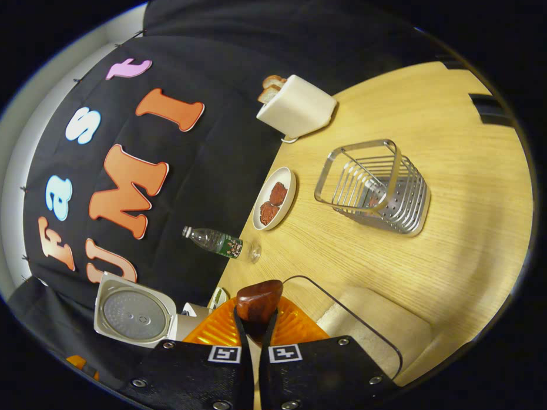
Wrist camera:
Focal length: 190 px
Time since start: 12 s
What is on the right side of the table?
A metal wire basket

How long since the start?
It has been 12 seconds since the start.

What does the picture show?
A gripper holds a brown object near a wooden table with kitchen items on it, beside a black cloth with colourful letters.

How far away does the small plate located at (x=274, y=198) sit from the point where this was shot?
~21.3 inches

